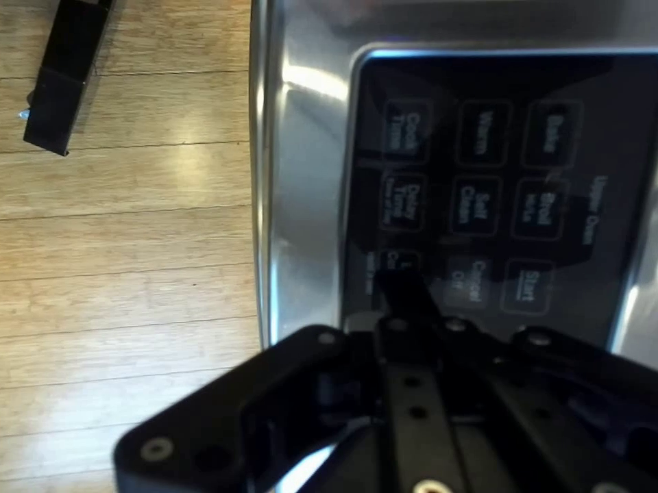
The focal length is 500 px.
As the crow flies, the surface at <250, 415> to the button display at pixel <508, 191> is 111 mm.
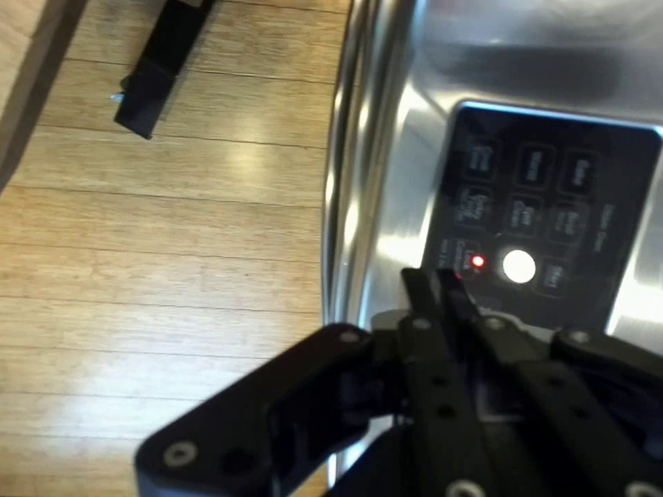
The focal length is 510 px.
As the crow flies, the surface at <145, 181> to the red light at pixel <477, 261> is 1000 mm.
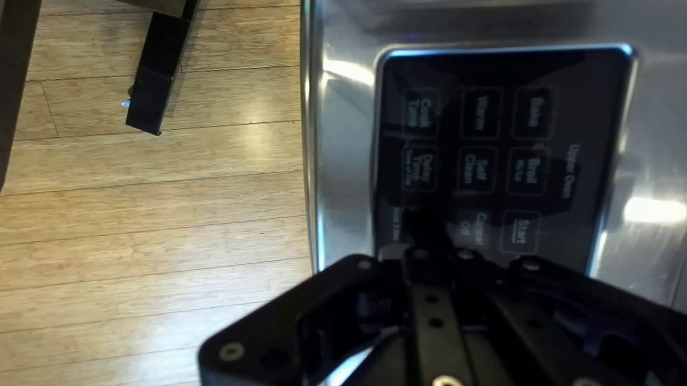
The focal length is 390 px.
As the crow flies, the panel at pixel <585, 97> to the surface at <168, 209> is 1087 mm.
